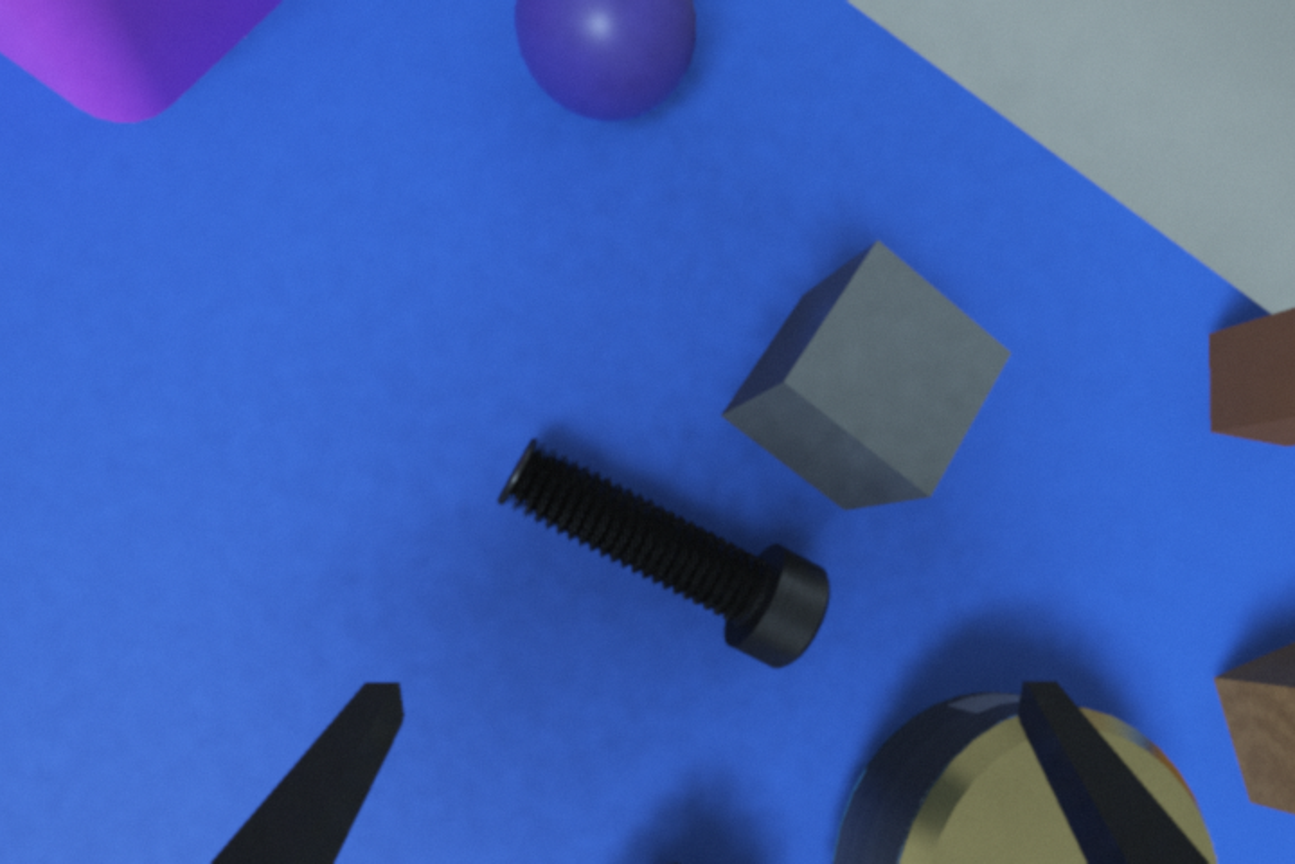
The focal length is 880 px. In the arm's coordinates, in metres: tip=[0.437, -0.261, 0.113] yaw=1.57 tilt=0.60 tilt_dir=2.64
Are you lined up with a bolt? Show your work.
Bolt: pixel (680, 555)
Going straight down, the gripper lands at: (631, 664)
Gap right in the image ≈ 0.006 m
Gap up in the image ≈ 0.024 m
Image right, in the arm's axes = (cos(yaw), sin(yaw)) = (cos(1.57), sin(1.57)) = (0.001, 1.000)
Image up, in the arm's axes = (-sin(yaw), cos(yaw)) = (-1.000, 0.001)
Move = gap right × image right + gap up × image up = 0.006 × (0.001, 1.000) + 0.024 × (-1.000, 0.001) = (-0.024, 0.006) m
Goal = tip + move = (0.437, -0.261) + (-0.024, 0.006) = (0.413, -0.255) m
Distance to move = √((-0.024)² + 0.006²) = 0.025 m
Lined up (within 0.02 m)? 0.025 ≥ 0.02, so no
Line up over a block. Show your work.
Block: pixel (869, 384)
Going straight down, the gripper lands at: (631, 664)
Gap right in the image ≈ 0.040 m
Gap up in the image ≈ 0.059 m
Image right, in the arm's axes = (cos(yaw), sin(yaw)) = (cos(1.57), sin(1.57)) = (0.001, 1.000)
Image up, in the arm's axes = (-sin(yaw), cos(yaw)) = (-1.000, 0.001)
Move = gap right × image right + gap up × image up = 0.040 × (0.001, 1.000) + 0.059 × (-1.000, 0.001) = (-0.059, 0.040) m
Goal = tip + move = (0.437, -0.261) + (-0.059, 0.040) = (0.378, -0.221) m
Distance to move = √((-0.059)² + 0.040²) = 0.071 m
Lined up before moving (within 0.02 m)? 0.071 ≥ 0.02, so no
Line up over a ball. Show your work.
Ball: pixel (607, 53)
Going straight down, the gripper lands at: (631, 664)
Gap right in the image ≈ -0.015 m
Gap up in the image ≈ 0.125 m
Image right, in the arm's axes = (cos(yaw), sin(yaw)) = (cos(1.57), sin(1.57)) = (0.001, 1.000)
Image up, in the arm's axes = (-sin(yaw), cos(yaw)) = (-1.000, 0.001)
Move = gap right × image right + gap up × image up = -0.015 × (0.001, 1.000) + 0.125 × (-1.000, 0.001) = (-0.125, -0.015) m
Goal = tip + move = (0.437, -0.261) + (-0.125, -0.015) = (0.312, -0.276) m
Distance to move = √((-0.125)² + (-0.015)²) = 0.126 m
Lined up before moving (within 0.02 m)? 0.126 ≥ 0.02, so no
